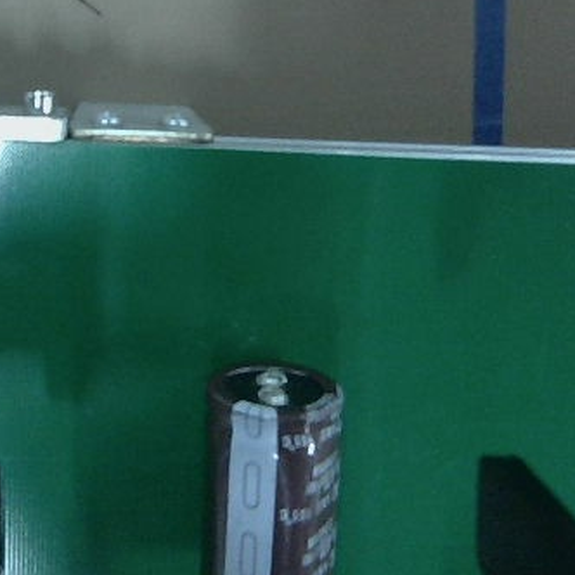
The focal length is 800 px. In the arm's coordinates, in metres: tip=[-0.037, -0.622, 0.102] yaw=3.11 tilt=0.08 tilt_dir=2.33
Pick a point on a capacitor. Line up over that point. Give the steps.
Capacitor: at (276, 414)
Where the gripper would land: (225, 451)
Gap right in the image ≈ 0.011 m
Gap up in the image ≈ 0.009 m
Image right, in the arm's axes = (cos(yaw), sin(yaw)) = (cos(3.11), sin(3.11)) = (-1.000, 0.032)
Image up, in the arm's axes = (-sin(yaw), cos(yaw)) = (-0.032, -1.000)
Move = gap right × image right + gap up × image up = 0.011 × (-1.000, 0.032) + 0.009 × (-0.032, -1.000) = (-0.011, -0.009) m
Goal = tip + move = (-0.037, -0.622) + (-0.011, -0.009) = (-0.048, -0.631) m
Distance to move = √((-0.011)² + (-0.009)²) = 0.014 m
Already lined up (within 0.02 m)? 0.014 < 0.02, so yes
